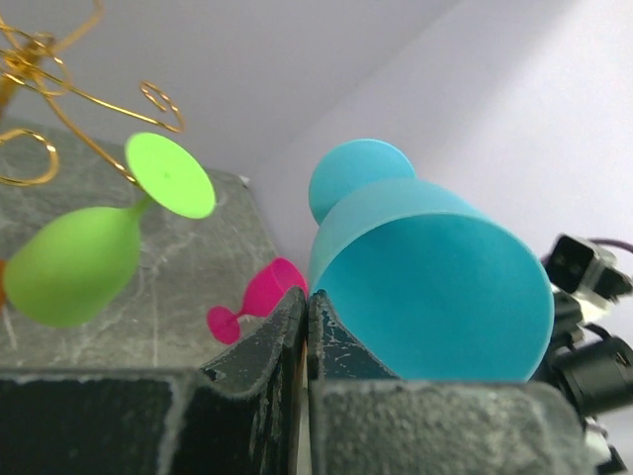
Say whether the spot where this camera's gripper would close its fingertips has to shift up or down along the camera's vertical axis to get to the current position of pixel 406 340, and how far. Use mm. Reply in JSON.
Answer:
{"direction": "down", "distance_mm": 25}

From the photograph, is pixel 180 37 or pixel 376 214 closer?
pixel 376 214

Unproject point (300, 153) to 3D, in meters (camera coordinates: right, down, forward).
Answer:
(-0.040, -0.211, 1.084)

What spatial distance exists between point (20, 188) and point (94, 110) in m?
0.20

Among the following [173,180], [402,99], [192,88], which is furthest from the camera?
[402,99]

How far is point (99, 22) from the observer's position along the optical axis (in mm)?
602

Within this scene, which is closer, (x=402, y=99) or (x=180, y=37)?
(x=180, y=37)

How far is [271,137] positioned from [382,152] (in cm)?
79.7

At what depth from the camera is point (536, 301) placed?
0.495ft

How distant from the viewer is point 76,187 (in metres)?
0.68

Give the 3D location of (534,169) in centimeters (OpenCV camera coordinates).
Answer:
(42.5, -13.2, 81.8)

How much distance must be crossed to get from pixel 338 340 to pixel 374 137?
93.8cm

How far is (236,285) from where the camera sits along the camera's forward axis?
861 millimetres

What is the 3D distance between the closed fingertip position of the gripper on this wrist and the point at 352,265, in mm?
54

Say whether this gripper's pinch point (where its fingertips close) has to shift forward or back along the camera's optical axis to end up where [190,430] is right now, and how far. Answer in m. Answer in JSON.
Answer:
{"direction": "back", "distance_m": 0.116}

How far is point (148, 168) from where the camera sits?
0.959 feet

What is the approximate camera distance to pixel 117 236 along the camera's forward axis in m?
0.33

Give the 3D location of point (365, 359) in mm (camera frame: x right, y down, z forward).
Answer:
(10, 24, 82)

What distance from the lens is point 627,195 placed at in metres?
0.74

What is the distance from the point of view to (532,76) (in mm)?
825

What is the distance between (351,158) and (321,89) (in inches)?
28.96

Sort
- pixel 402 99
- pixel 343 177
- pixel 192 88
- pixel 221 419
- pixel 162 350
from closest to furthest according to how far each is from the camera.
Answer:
pixel 221 419 → pixel 343 177 → pixel 162 350 → pixel 192 88 → pixel 402 99

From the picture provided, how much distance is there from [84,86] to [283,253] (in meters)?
0.58

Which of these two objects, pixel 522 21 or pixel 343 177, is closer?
pixel 343 177

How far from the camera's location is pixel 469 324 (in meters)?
0.17

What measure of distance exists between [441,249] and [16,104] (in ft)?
2.36

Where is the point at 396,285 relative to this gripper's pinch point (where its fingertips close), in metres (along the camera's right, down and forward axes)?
(0.039, 0.004, 0.046)
